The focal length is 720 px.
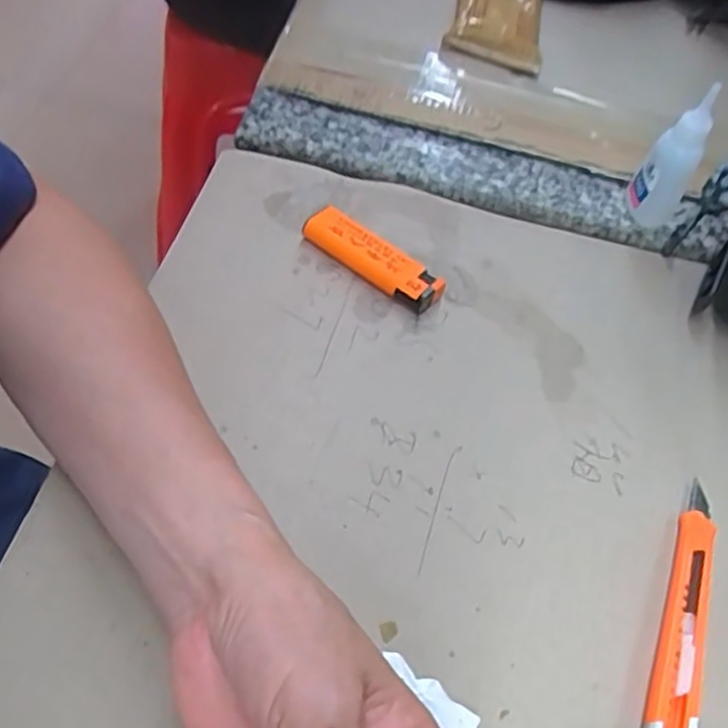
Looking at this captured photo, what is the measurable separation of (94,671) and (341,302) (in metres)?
0.211

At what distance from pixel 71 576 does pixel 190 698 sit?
9.1 centimetres

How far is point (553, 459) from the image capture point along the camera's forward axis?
34.1 cm

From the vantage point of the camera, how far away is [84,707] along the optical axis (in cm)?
24.9

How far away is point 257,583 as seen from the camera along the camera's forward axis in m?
0.216

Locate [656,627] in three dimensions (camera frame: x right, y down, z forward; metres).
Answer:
(0.121, 0.110, 0.299)

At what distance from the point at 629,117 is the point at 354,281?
231 mm

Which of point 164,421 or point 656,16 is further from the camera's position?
point 656,16

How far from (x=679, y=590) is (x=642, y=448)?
74mm

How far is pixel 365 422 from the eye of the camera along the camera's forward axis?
1.118 feet

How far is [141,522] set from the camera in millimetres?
244

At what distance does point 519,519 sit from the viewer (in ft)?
1.054

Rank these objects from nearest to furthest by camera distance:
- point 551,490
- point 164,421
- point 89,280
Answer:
1. point 164,421
2. point 89,280
3. point 551,490

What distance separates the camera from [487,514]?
320mm

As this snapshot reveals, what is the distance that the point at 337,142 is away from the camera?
0.447m

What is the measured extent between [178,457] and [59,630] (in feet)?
0.282

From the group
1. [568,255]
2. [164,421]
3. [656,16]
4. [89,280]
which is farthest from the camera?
[656,16]

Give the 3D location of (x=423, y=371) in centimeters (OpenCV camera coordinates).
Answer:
(2.9, 0.5, 36.4)

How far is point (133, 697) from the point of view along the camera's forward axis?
253 millimetres

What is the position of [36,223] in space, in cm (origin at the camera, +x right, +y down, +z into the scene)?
(-14.1, -6.0, 30.8)

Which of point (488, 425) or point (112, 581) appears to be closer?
point (112, 581)

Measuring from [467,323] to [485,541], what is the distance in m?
0.121
